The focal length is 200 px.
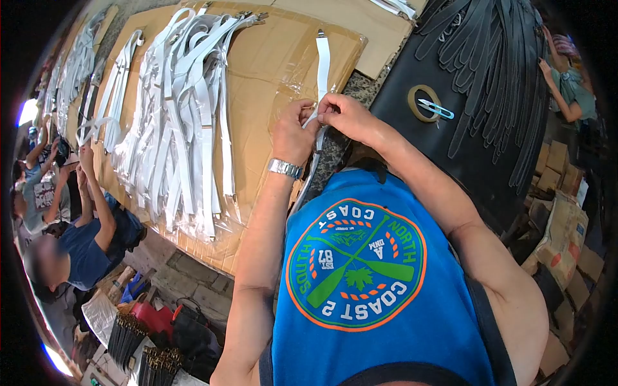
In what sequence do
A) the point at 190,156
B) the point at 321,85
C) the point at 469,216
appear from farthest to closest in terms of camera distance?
the point at 190,156, the point at 321,85, the point at 469,216

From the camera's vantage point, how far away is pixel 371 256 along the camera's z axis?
9.44 inches

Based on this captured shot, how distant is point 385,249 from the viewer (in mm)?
237

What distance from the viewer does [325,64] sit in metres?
0.34

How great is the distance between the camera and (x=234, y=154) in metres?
0.44

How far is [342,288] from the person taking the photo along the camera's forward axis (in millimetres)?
211

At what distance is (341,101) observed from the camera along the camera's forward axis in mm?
306

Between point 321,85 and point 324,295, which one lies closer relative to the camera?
point 324,295

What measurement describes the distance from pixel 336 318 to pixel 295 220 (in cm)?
19.6

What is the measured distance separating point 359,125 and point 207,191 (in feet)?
1.32

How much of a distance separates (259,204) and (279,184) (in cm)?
5.3

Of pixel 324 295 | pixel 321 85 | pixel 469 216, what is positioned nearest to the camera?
pixel 324 295

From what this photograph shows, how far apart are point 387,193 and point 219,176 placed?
15.62 inches

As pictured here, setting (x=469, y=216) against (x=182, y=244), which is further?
(x=182, y=244)

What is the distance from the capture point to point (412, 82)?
0.41 metres

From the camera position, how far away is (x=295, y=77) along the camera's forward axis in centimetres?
36.8

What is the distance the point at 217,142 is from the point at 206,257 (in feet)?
1.25

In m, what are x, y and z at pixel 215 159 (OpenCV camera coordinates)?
(-0.245, -0.108, 0.445)

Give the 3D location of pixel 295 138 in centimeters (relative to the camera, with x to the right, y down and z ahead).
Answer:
(-2.8, -10.5, 31.4)

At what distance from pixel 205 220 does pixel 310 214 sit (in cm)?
34.2

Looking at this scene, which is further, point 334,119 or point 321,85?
point 321,85

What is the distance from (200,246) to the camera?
555mm

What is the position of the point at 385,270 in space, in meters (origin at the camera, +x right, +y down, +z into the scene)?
(0.087, 0.082, 0.214)
